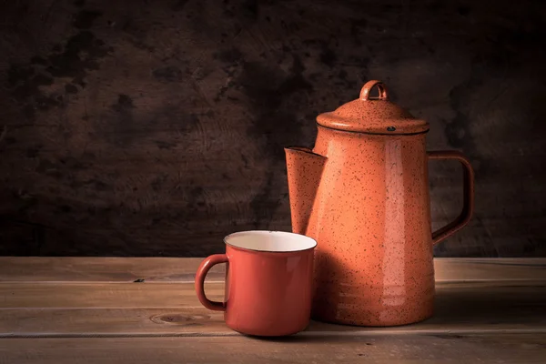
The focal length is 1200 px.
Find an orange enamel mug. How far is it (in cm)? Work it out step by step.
Location: (264, 282)
Opposite edges: (208, 308), (313, 256)
Apparent size = √((313 - 208)² + (308 - 256)²) = 117 px
Actual size ≈ 10.2 cm
Depth = focal length · actual size / apparent size = 1200 · 10.2 / 117 = 104.6 cm
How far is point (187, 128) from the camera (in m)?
1.30
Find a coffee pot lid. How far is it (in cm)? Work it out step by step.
Location: (372, 115)
Opposite edges: (317, 116), (428, 123)
Apparent size = √((428 - 317)² + (123 - 116)²) = 111 px
Actual size ≈ 10.0 cm
Depth = focal length · actual size / apparent size = 1200 · 10.0 / 111 = 108.1 cm
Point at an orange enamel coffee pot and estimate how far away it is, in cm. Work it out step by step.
Location: (370, 212)
Opposite edges: (363, 86), (378, 325)
Apparent size = √((378 - 363)² + (325 - 86)²) = 239 px
Actual size ≈ 21.4 cm
Depth = focal length · actual size / apparent size = 1200 · 21.4 / 239 = 107.4 cm
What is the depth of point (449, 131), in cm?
132.6
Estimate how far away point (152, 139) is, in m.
1.30
